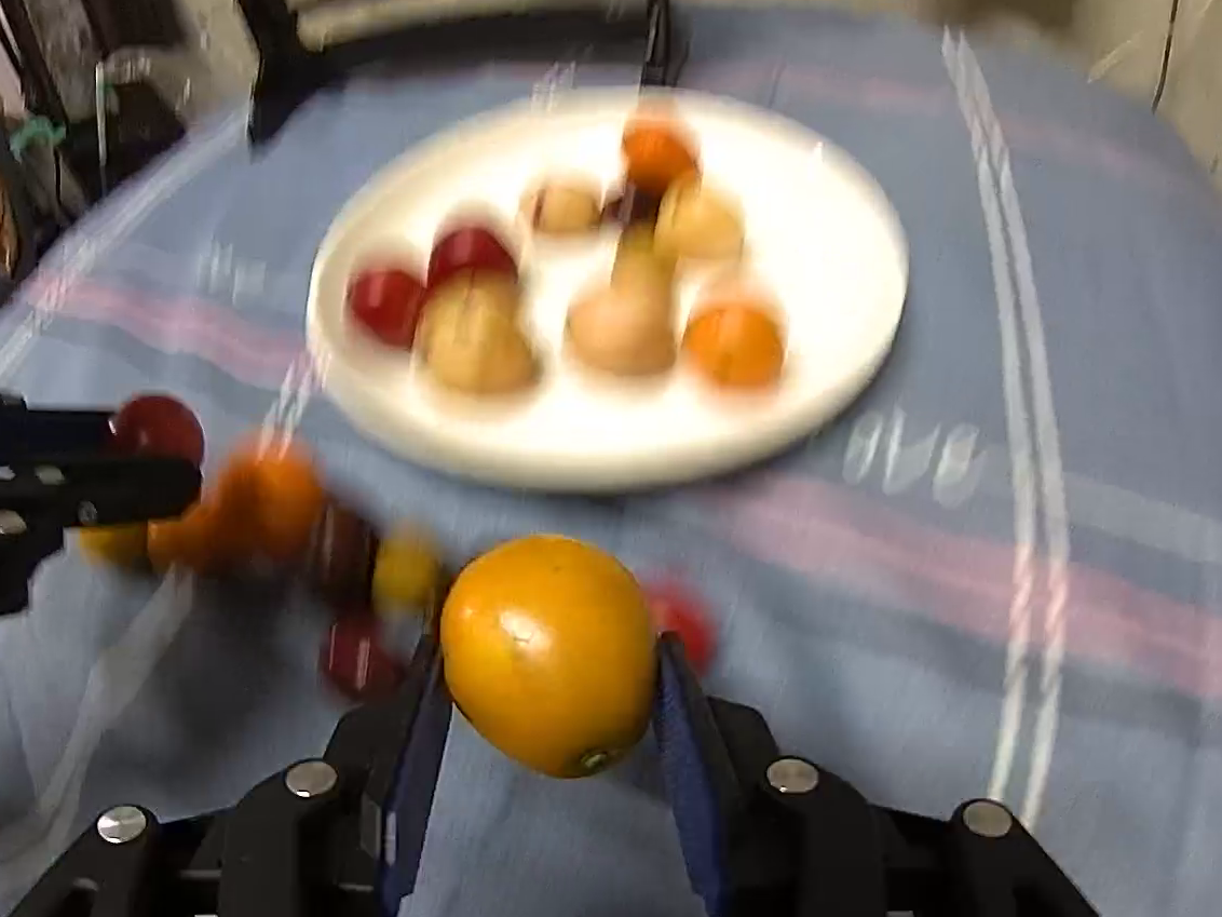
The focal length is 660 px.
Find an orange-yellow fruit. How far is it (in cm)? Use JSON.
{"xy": [548, 629], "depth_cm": 9.8}
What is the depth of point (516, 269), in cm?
27.4
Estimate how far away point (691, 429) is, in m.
0.23
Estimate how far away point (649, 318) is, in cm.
22.6
